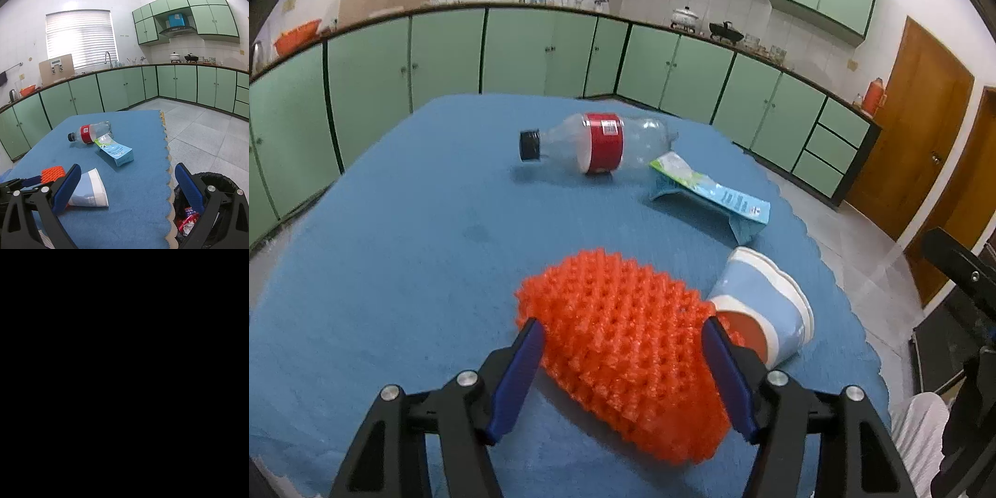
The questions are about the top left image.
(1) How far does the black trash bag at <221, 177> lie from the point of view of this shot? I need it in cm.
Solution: ~34.0cm.
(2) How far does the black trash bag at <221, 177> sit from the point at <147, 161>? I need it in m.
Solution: ~0.401m.
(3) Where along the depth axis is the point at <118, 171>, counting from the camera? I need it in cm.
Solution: ~25.7cm.
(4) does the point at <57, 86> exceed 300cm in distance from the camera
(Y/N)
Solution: N.
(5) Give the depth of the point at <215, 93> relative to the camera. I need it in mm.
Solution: ~1464mm.
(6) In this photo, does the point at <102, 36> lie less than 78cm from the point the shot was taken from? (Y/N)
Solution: N.
